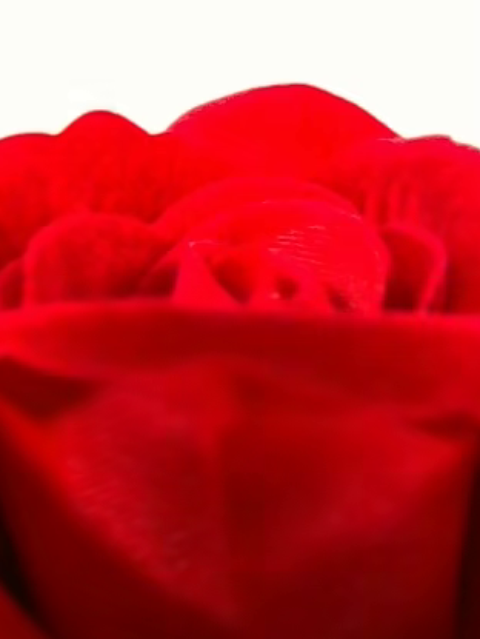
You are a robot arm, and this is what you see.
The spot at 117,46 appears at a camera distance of 0.197 metres.
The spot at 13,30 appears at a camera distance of 0.199 metres.
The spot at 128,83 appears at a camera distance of 0.198 metres.
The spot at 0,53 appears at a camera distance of 0.200 metres.
